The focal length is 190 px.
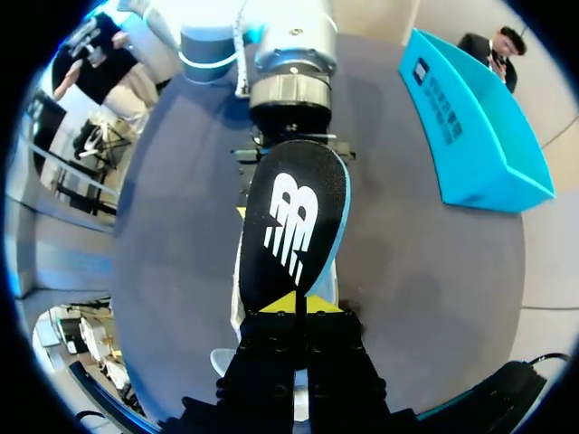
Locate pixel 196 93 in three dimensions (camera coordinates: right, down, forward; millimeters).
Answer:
(-250, -305, 323)

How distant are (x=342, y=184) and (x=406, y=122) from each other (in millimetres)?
307

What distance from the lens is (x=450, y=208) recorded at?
0.244 m

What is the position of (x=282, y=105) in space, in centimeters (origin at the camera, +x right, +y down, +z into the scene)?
(-1.3, -7.9, 11.1)

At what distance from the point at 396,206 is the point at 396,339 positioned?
0.193 m

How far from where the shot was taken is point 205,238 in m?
0.250

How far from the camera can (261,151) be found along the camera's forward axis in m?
0.190

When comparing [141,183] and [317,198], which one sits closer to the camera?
[317,198]

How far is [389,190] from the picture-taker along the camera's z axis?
254 millimetres

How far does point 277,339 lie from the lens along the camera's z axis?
0.069m

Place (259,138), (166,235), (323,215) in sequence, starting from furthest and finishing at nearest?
(166,235) → (259,138) → (323,215)

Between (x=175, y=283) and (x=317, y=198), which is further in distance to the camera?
(x=175, y=283)

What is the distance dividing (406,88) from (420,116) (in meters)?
0.098

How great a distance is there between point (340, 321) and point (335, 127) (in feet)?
0.936

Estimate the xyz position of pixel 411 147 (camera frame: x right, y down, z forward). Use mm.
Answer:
(185, -126, 268)

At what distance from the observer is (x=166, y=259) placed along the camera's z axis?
245 mm

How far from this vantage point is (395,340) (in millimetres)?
208

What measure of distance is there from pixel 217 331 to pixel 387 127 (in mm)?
424

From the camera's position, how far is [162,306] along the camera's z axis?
0.229 m

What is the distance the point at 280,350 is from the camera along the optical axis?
6.3 cm

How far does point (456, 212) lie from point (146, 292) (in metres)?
0.551

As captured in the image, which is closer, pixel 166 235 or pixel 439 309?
pixel 439 309

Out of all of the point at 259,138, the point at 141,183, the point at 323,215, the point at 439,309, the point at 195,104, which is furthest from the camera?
the point at 195,104
